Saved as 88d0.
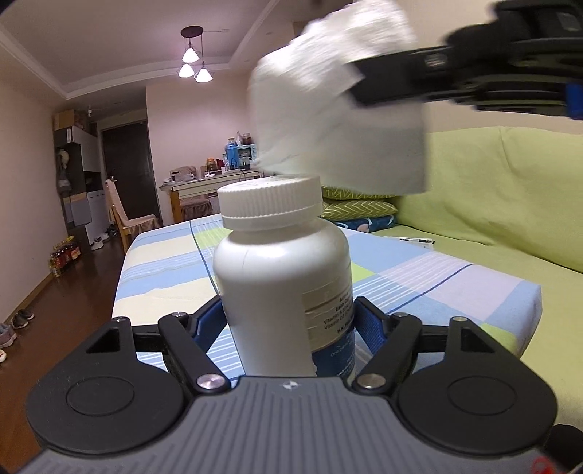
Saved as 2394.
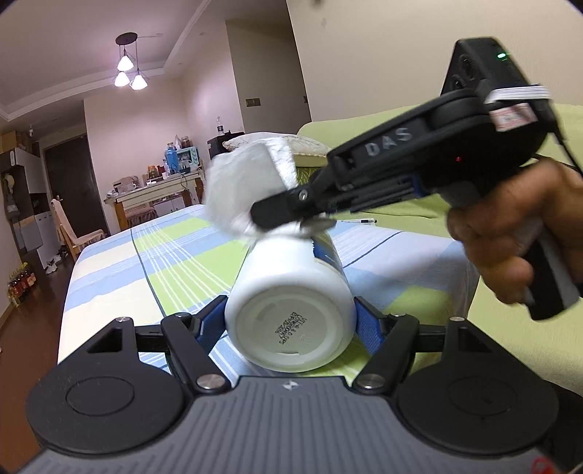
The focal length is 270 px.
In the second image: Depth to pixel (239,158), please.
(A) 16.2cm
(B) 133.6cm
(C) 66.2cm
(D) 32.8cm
A
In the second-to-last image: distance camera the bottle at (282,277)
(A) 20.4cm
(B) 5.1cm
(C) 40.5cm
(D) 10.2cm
D
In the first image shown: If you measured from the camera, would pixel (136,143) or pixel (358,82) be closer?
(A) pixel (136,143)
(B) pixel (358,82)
B
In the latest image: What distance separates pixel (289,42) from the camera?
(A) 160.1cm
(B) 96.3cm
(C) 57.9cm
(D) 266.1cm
D
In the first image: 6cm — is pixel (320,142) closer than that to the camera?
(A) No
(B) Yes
A
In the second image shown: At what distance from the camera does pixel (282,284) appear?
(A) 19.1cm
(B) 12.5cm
B
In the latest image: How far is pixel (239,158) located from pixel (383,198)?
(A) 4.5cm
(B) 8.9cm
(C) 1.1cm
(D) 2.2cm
B
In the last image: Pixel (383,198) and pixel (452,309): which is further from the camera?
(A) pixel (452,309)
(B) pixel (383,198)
A
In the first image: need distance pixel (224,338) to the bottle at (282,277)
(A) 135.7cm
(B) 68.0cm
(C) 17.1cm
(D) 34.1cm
C
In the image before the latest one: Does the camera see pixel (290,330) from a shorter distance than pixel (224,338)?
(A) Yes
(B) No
A
